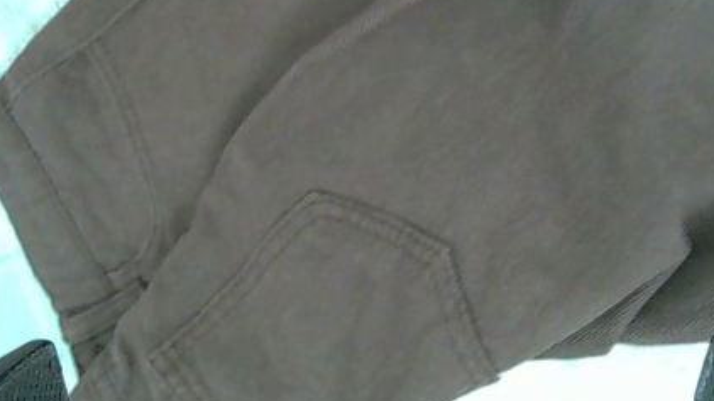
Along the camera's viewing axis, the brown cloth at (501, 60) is 25.1 cm out.
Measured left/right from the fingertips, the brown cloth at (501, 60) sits 4.7 cm right.
